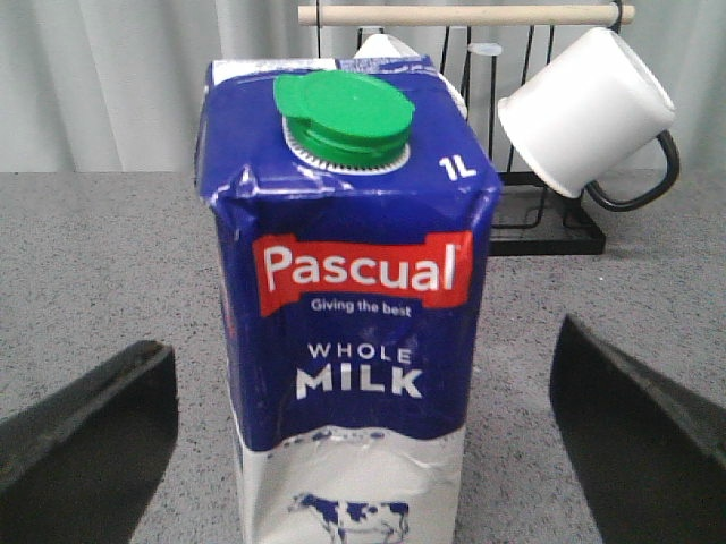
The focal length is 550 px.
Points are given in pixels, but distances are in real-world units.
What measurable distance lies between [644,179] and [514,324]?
0.987 feet

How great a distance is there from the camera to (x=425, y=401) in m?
0.160

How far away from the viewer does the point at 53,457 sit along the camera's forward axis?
0.219 ft

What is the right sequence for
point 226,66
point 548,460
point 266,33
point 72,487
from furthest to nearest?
point 266,33 > point 548,460 > point 226,66 > point 72,487

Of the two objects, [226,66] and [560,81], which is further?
[560,81]

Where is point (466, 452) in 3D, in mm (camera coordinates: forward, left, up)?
(296, -54, -109)

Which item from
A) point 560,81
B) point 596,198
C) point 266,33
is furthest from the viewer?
point 266,33

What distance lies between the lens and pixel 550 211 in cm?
50.9

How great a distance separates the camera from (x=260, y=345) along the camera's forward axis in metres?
0.145

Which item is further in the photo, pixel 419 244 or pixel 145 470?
pixel 419 244

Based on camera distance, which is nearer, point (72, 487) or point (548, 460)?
point (72, 487)

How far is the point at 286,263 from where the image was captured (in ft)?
0.448

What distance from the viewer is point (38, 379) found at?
33.9cm

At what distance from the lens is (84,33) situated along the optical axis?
51.6cm

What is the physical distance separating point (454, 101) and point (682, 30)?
510 millimetres

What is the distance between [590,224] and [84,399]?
1.518ft

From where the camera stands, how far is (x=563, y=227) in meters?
0.484

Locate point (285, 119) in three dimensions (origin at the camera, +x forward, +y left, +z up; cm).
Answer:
(14.4, 2.0, 3.3)

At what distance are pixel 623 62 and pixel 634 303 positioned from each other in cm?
16.8

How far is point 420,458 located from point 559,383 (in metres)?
0.083

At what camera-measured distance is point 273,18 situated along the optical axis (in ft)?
1.738

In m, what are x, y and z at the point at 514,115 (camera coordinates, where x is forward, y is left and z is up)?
(0.400, -0.108, 0.095)

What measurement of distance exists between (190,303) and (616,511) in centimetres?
35.9
